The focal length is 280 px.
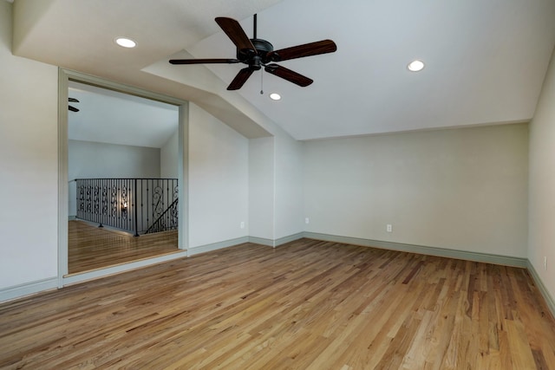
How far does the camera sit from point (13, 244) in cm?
289

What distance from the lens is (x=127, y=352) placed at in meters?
2.04

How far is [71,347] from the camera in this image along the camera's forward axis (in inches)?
82.8

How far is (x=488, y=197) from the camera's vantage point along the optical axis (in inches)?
167

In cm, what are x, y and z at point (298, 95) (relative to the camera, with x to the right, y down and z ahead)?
(33, -139, 427)

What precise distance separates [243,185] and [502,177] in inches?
171

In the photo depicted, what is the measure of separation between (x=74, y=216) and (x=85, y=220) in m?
0.82

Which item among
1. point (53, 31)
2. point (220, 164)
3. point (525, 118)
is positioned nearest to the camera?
point (53, 31)

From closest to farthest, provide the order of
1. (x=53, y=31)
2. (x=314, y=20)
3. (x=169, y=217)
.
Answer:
(x=53, y=31) → (x=314, y=20) → (x=169, y=217)

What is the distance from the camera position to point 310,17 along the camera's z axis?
287 cm

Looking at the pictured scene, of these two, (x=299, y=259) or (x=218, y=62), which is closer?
(x=218, y=62)

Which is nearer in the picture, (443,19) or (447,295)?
(443,19)

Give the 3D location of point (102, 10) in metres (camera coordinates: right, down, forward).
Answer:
(-1.32, -1.32, 2.08)

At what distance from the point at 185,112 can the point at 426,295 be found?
4.30 meters

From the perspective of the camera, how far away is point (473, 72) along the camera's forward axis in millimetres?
3135

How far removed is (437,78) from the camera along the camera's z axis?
3316 mm

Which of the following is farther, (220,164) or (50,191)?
(220,164)

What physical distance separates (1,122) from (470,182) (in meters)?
6.11

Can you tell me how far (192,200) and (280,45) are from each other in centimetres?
279

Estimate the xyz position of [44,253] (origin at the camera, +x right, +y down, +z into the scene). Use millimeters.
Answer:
(-2619, 771, 3094)

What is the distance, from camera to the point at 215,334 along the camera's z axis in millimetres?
2281

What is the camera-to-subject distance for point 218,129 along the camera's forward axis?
508 centimetres

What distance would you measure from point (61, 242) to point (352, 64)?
4071 millimetres
